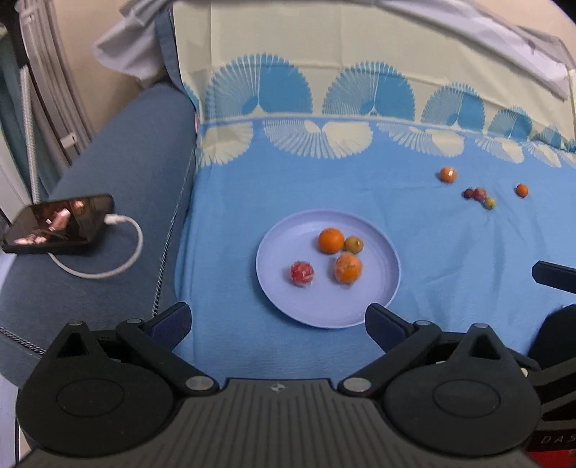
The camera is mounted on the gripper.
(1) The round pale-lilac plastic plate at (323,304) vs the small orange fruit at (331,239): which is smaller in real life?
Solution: the small orange fruit
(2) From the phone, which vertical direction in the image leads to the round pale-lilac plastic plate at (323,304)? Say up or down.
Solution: down
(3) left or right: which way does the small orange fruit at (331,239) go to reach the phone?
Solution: left
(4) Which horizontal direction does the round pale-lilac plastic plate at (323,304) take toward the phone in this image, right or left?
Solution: left
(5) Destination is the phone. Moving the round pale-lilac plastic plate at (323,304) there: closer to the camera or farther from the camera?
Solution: closer
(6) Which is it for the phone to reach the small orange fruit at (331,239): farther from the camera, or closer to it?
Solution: farther
